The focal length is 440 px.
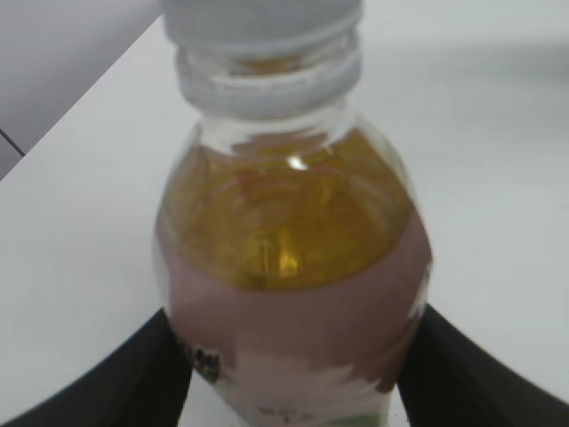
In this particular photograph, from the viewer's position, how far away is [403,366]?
11.1cm

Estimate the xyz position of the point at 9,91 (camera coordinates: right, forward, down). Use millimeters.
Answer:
(-328, 526, -129)

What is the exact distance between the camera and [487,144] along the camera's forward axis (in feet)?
1.06

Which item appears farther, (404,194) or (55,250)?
(55,250)

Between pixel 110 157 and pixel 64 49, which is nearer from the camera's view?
pixel 110 157

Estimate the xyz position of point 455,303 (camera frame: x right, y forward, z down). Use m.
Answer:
(0.099, 0.254, 0.060)

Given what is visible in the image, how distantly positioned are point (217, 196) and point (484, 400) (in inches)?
11.63

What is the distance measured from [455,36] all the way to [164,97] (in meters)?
0.31

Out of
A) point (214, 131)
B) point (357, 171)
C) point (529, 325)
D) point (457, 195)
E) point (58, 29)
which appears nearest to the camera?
point (529, 325)

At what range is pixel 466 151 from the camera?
32.5cm

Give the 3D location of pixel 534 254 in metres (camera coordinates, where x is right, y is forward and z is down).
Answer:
(0.147, 0.260, 0.033)

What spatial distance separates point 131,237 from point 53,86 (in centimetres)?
33.0

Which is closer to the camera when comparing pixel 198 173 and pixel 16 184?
pixel 198 173

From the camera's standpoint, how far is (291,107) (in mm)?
420

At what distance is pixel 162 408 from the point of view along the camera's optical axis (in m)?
0.09

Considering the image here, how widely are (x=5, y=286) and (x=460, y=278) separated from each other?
345 millimetres

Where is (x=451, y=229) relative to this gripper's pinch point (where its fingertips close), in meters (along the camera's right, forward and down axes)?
(0.106, 0.166, -0.015)

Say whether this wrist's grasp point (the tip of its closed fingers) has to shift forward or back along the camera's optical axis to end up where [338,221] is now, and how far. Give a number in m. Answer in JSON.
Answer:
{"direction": "forward", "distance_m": 0.208}

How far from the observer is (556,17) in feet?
1.30

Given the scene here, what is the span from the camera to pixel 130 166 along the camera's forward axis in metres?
0.42

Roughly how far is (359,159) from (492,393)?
0.29 metres

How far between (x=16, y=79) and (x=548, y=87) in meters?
0.56

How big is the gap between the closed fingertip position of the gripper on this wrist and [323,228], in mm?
206

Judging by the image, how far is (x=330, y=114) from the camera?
0.40 metres

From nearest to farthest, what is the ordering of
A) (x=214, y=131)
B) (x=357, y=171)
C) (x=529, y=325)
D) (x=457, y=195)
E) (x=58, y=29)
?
(x=529, y=325) → (x=457, y=195) → (x=357, y=171) → (x=214, y=131) → (x=58, y=29)

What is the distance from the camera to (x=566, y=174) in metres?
0.29

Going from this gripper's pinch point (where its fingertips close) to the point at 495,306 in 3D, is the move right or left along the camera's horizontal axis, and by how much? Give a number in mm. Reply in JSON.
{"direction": "right", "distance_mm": 115}
